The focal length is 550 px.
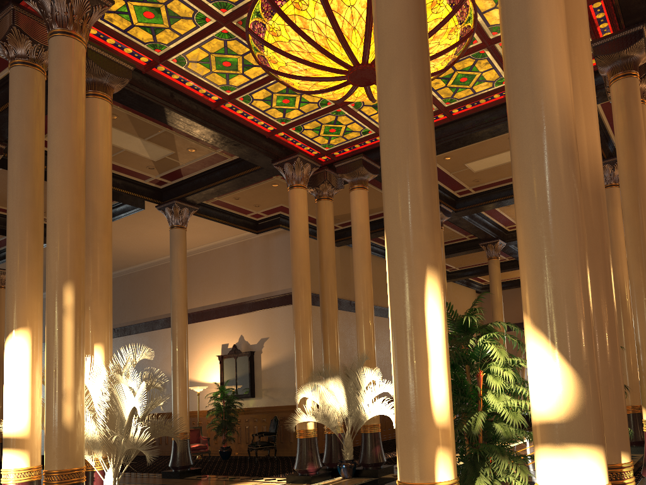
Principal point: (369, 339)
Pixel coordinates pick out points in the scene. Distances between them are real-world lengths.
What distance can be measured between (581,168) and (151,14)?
582 cm

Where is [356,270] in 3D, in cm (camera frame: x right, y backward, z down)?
(-19, -1025, -130)

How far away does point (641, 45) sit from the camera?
7004 mm

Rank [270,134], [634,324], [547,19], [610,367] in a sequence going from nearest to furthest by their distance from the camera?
[547,19], [610,367], [634,324], [270,134]

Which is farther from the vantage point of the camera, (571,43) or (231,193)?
(231,193)

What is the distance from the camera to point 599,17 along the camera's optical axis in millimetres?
7207

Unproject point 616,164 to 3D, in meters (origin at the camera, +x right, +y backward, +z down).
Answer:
(4.97, -11.02, -3.53)

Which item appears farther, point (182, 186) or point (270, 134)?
point (182, 186)

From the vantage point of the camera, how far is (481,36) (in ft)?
24.2

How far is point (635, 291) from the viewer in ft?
22.8

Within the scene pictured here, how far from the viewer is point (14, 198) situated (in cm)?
595

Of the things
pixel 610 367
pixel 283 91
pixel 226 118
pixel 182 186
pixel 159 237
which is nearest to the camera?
pixel 610 367

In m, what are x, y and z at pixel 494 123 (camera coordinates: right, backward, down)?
(2.15, -9.39, -3.71)

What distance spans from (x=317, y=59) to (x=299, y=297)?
4127 millimetres

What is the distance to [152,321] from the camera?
703 inches

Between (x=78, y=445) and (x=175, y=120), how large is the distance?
217 inches

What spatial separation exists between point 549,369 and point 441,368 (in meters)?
0.65

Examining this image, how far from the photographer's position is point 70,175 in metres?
5.54

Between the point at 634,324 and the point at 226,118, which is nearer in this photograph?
the point at 634,324

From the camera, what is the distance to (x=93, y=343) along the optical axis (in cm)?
649

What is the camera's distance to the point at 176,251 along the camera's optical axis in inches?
468

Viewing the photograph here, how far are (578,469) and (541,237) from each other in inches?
46.0

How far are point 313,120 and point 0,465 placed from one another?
536 inches
